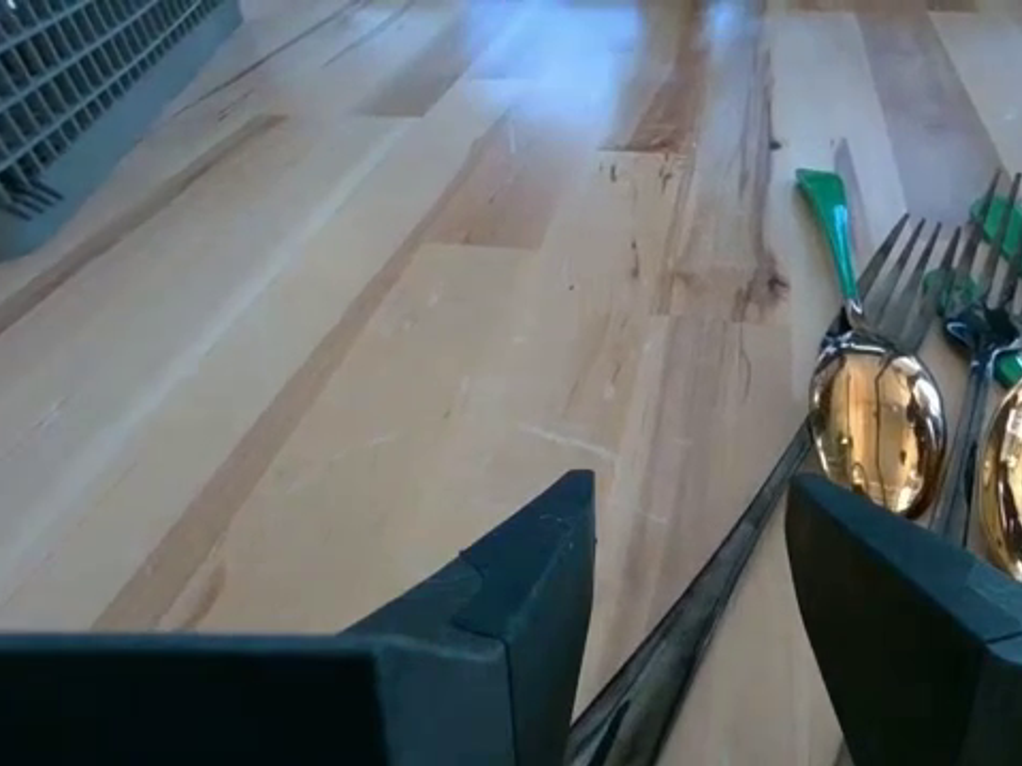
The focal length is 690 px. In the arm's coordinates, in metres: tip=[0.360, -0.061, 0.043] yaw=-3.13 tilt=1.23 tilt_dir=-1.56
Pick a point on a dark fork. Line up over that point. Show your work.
Dark fork: pixel (720, 577)
Going straight down, the gripper lands at: (665, 657)
Gap right in the image: about 0.012 m
Gap up in the image: about 0.018 m
Image right, in the arm's axes = (cos(yaw), sin(yaw)) = (cos(-3.13), sin(-3.13)) = (-1.000, -0.012)
Image up, in the arm's axes = (-sin(yaw), cos(yaw)) = (0.012, -1.000)
Move = gap right * image right + gap up * image up = 0.012 * (-1.000, -0.012) + 0.018 * (0.012, -1.000) = (-0.012, -0.018) m
Goal = tip + move = (0.360, -0.061) + (-0.012, -0.018) = (0.348, -0.079) m
Distance to move = sqrt((-0.012)^2 + (-0.018)^2) = 0.022 m
Lined up to begin with (within 0.02 m)? 0.022 >= 0.02, so no
